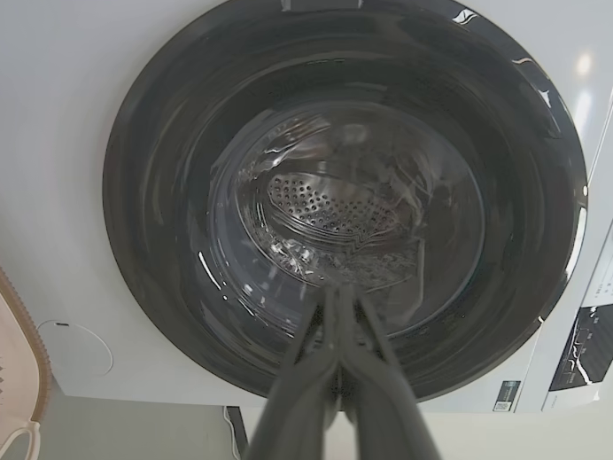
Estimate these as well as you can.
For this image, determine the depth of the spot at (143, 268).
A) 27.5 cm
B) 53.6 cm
B
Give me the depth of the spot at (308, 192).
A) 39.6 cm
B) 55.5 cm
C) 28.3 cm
B
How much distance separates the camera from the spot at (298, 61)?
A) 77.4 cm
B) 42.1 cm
B
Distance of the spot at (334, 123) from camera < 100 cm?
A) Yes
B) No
A
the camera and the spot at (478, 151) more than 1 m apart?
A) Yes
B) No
B
